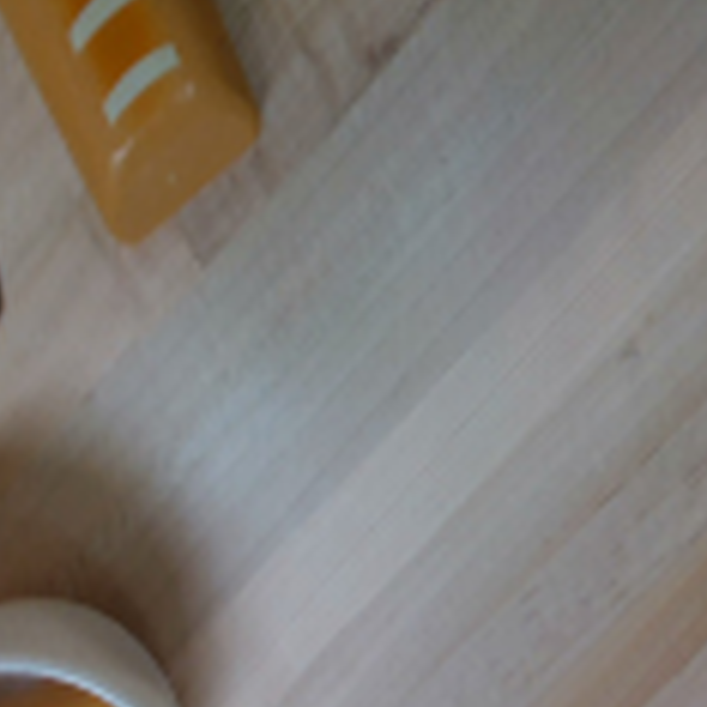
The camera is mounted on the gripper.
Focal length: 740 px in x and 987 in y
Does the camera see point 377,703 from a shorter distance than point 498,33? no
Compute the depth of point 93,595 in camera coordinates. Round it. Depth: 25 centimeters.
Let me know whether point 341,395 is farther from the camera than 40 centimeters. no
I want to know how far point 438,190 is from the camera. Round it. That's 24 centimeters.
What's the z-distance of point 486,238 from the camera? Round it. Depth: 24 centimeters.
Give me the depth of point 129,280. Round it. It's roughly 23 centimeters from the lens.
